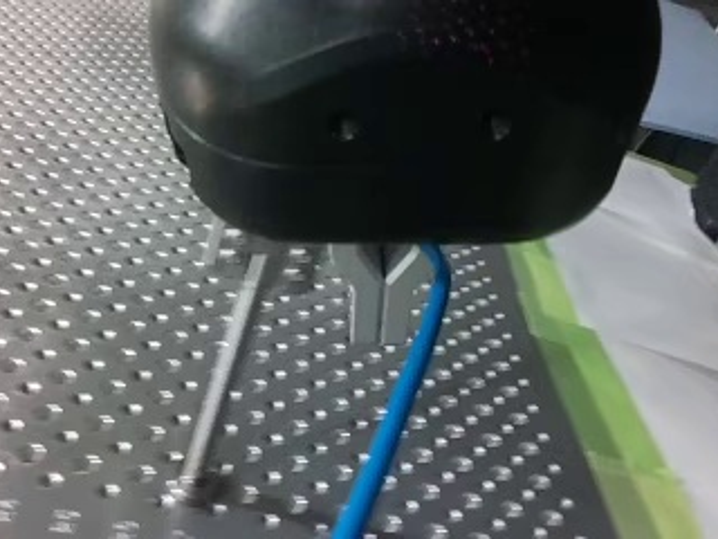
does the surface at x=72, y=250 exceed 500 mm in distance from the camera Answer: nope
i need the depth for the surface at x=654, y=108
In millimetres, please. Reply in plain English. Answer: The distance between the lens and the surface at x=654, y=108 is 924 mm.
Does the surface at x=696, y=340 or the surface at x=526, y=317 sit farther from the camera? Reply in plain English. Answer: Between the surface at x=696, y=340 and the surface at x=526, y=317, the one lying at greater depth is the surface at x=696, y=340.
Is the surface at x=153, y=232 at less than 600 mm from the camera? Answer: yep
